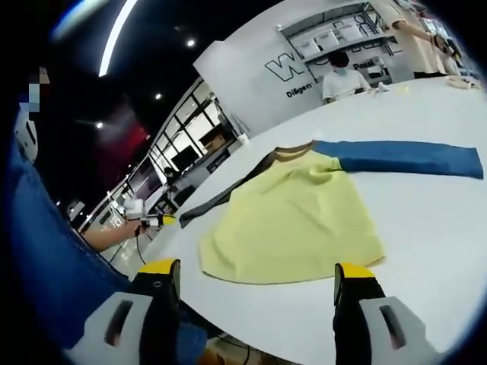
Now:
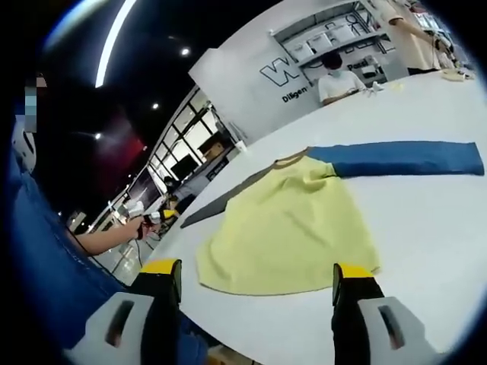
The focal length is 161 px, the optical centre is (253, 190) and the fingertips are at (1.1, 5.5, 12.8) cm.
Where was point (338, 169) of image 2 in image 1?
[344, 163]
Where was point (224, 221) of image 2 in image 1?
[229, 211]
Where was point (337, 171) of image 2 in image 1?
[343, 166]
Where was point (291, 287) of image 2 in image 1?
[295, 276]
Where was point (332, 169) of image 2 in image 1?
[338, 163]
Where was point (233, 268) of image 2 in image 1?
[237, 256]
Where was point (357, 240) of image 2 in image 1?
[362, 231]
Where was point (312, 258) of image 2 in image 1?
[317, 247]
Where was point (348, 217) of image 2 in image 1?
[353, 209]
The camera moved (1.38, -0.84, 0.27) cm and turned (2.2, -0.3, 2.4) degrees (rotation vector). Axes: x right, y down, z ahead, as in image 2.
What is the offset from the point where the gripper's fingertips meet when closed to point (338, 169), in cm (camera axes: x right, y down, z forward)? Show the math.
In image 1: (344, 163)
Lens distortion: too large to triangulate
Depth by eye ≈ 26.5 cm
Right of the camera ≈ 15.8 cm
Down from the camera ≈ -3.9 cm
From the fingertips = (right, down, depth) − fingertips = (15.8, -3.9, 26.5) − (1.1, 5.5, 12.8) = (14.7, -9.4, 13.7) cm
Would the fingertips close on that exact spot? no
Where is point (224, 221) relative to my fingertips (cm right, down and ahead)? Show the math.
In image 1: (229, 211)
Lens distortion: small
Corrected for the turn = (229, 211) rotated by (-2.2, 0.3, -2.4) degrees = (231, 218)
Disparity in x = 231 − 224 = 7 px, too small to triangulate
Depth by eye ≈ 37.5 cm
Right of the camera ≈ -6.8 cm
Down from the camera ≈ 7.5 cm
From the fingertips = (right, down, depth) − fingertips = (-6.8, 7.5, 37.5) − (1.1, 5.5, 12.8) = (-7.9, 2.0, 24.7) cm
Would the fingertips close on that exact spot? no
